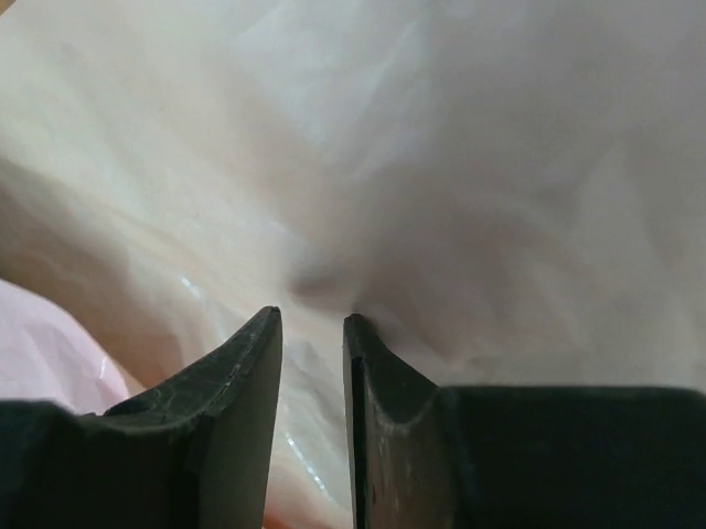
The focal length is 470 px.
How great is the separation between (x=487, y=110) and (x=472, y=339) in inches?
2.67

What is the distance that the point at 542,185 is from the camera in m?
0.124

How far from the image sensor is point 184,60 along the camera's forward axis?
15.1cm

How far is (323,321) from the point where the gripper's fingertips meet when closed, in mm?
20

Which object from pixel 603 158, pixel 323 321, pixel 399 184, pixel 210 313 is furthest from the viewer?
pixel 210 313

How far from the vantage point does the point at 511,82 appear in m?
0.117

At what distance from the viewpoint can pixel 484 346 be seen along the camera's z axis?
14.8cm

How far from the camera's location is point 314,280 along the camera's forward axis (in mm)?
164

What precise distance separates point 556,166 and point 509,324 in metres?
0.048

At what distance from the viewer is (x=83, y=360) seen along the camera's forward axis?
0.181 m

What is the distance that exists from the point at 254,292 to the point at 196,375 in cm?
8.8

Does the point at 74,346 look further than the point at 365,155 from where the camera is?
Yes

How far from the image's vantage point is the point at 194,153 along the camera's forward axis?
164 mm

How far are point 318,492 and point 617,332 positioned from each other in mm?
140

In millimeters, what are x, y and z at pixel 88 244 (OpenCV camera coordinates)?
(-119, -9, 207)

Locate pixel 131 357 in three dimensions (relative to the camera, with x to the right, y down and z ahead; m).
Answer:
(-0.108, 0.046, 0.225)

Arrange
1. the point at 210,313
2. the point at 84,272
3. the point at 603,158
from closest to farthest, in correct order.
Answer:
the point at 603,158
the point at 210,313
the point at 84,272

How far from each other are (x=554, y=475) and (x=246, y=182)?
0.472 ft

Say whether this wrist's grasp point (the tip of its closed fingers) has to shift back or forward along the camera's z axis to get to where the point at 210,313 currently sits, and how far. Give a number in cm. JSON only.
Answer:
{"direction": "forward", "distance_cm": 4.2}

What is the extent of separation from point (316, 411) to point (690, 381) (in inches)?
4.81

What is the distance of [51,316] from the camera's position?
7.11 inches

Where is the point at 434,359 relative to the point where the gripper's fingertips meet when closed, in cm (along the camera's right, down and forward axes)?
(4.0, 1.4, 0.7)

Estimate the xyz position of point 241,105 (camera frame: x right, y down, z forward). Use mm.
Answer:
(-36, -51, 150)

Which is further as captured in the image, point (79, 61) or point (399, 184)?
point (79, 61)

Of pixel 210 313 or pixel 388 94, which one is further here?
pixel 210 313

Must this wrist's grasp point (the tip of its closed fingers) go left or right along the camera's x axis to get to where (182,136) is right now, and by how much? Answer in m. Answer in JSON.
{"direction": "left", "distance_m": 0.047}

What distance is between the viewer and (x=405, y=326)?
0.156 meters
